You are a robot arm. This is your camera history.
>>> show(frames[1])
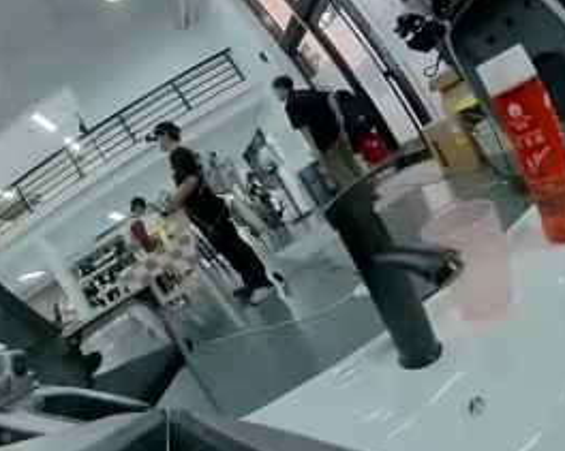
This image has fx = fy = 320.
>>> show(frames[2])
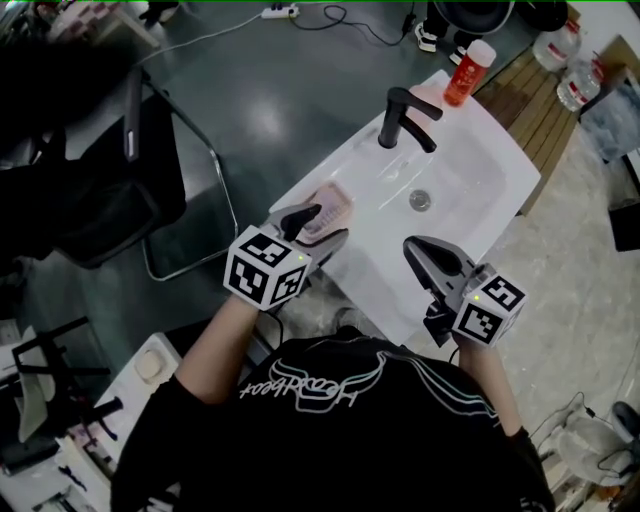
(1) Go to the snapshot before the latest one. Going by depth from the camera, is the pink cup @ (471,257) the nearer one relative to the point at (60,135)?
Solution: Yes
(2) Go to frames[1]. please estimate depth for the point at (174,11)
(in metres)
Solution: 6.21
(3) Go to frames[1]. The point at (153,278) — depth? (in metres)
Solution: 1.99
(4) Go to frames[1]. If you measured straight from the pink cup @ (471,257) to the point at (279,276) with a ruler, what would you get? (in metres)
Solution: 2.58
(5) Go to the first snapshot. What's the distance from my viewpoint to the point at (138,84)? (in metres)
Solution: 6.40
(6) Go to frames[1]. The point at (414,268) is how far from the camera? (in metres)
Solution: 0.24
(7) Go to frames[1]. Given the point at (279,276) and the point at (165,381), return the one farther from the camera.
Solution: point at (279,276)
